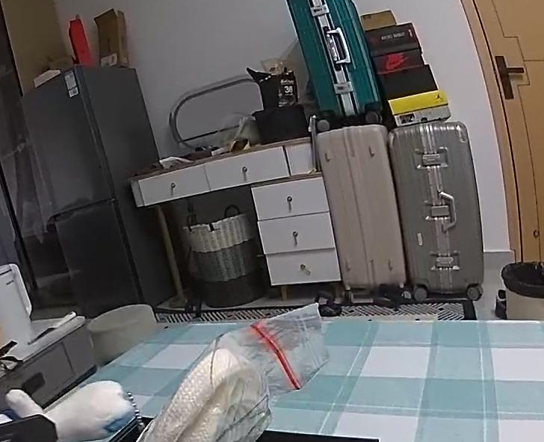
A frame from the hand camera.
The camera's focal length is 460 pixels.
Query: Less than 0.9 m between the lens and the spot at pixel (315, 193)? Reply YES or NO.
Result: NO
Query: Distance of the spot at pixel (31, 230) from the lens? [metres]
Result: Roughly 2.674 m from the viewpoint.
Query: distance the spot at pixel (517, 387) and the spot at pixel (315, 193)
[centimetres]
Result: My estimate is 165.4 cm.
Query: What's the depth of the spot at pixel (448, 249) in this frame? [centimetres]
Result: 182.6 cm or so.
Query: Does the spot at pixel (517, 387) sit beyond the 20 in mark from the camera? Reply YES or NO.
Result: NO
